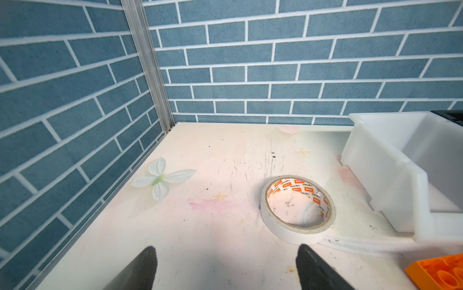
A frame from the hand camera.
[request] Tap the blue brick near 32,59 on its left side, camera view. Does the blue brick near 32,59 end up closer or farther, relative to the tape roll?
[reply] Closer
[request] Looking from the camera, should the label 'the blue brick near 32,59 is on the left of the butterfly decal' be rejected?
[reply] No
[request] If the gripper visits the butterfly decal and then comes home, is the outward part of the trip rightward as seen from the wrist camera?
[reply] No
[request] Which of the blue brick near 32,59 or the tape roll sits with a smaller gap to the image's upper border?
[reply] The blue brick
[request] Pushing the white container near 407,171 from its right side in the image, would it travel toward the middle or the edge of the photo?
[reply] The middle
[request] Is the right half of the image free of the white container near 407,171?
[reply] No
